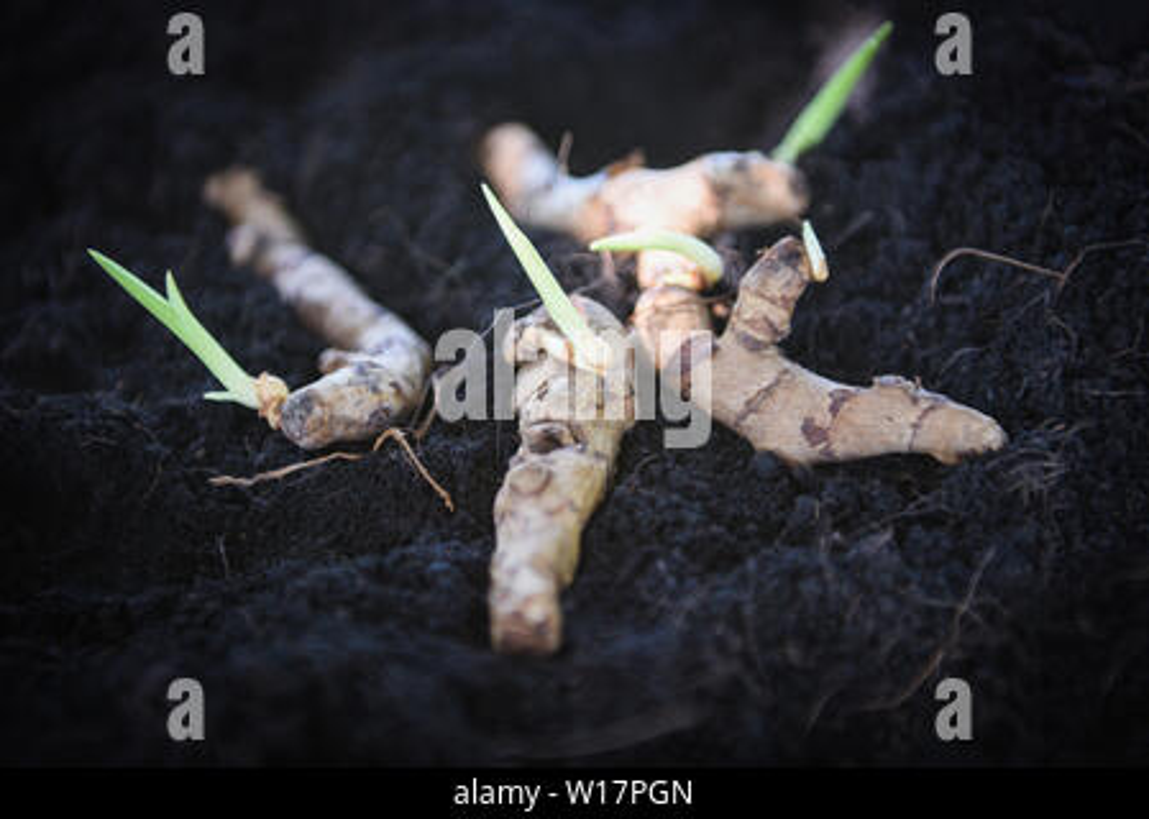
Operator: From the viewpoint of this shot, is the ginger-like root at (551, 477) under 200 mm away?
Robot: No
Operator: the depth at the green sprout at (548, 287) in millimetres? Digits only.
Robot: 252
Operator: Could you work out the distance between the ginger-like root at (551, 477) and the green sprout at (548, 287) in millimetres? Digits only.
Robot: 39
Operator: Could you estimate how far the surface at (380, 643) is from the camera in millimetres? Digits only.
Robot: 220
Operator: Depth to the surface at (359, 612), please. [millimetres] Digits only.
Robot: 229
